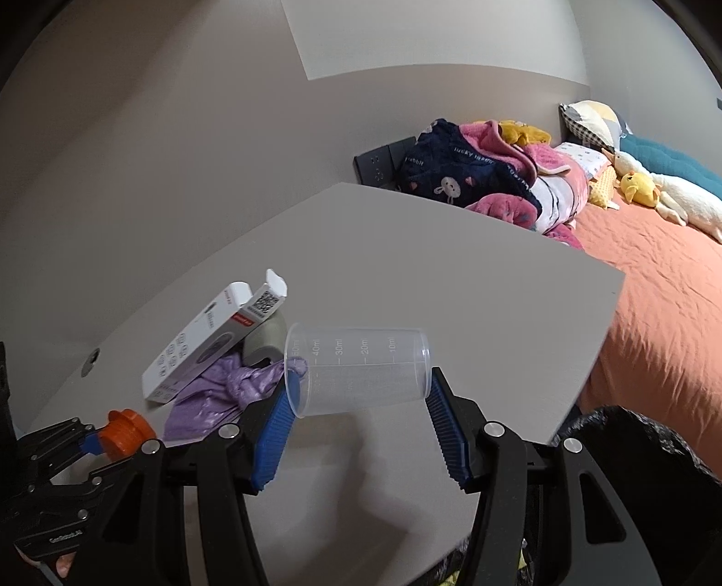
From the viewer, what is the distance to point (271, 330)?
20.1 cm

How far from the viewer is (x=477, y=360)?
170 mm

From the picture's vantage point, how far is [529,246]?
240 millimetres

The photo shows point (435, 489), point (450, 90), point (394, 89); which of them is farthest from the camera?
point (450, 90)

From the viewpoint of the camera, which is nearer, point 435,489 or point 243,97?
point 435,489

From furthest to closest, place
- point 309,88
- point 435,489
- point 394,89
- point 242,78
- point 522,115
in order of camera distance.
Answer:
1. point 522,115
2. point 394,89
3. point 309,88
4. point 242,78
5. point 435,489

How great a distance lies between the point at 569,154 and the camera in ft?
2.959

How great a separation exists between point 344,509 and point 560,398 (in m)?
0.142

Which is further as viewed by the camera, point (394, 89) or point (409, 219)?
point (394, 89)

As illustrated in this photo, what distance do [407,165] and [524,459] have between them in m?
0.570

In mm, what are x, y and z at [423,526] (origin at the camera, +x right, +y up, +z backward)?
(32, -117, -103)

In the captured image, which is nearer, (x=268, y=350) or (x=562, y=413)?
(x=562, y=413)

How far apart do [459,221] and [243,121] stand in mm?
369

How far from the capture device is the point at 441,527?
0.100 metres

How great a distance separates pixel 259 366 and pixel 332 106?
0.474 metres

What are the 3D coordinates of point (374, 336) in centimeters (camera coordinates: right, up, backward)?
(0.6, -1.9, -11.9)

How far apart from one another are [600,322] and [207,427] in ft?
1.028

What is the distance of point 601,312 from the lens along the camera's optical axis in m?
0.161

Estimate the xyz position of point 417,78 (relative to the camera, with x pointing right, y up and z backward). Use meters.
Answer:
(0.128, 0.499, -0.504)

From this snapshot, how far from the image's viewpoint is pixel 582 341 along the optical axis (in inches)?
5.98

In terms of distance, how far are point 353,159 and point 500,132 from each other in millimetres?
303

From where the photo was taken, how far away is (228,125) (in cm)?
35.8

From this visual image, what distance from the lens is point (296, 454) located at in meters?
0.152
